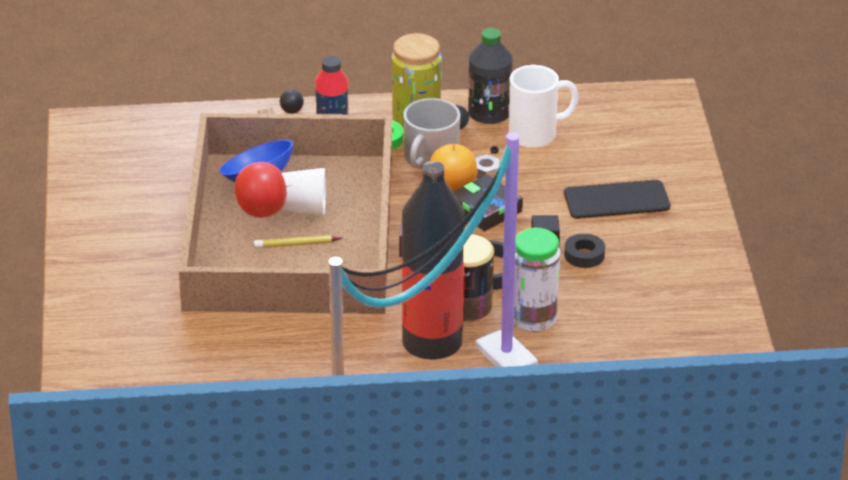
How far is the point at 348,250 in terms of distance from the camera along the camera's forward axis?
423.4 centimetres

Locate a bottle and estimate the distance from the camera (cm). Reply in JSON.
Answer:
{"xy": [489, 79], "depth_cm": 444.9}

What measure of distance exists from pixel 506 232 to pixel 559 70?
1.914 metres

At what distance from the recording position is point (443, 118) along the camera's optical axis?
4.438 meters

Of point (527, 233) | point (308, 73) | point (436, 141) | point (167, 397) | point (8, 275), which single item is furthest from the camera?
point (308, 73)

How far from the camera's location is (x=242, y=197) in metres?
4.194

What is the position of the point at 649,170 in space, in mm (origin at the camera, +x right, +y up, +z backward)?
(354, 109, -4404)

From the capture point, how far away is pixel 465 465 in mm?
3638

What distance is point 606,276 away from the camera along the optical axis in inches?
165.03

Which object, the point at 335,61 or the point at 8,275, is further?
the point at 8,275

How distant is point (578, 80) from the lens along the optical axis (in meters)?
5.743

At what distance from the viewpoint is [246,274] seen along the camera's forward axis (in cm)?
407.8

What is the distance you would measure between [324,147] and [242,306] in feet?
1.322

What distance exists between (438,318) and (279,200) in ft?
1.178

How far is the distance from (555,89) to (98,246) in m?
0.759

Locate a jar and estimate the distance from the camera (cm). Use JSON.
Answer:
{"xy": [536, 280], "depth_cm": 402.2}

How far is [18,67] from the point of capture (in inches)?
227.21

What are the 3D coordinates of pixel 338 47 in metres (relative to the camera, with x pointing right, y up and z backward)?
(-0.178, 0.400, -5.835)

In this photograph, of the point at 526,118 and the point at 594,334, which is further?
the point at 526,118
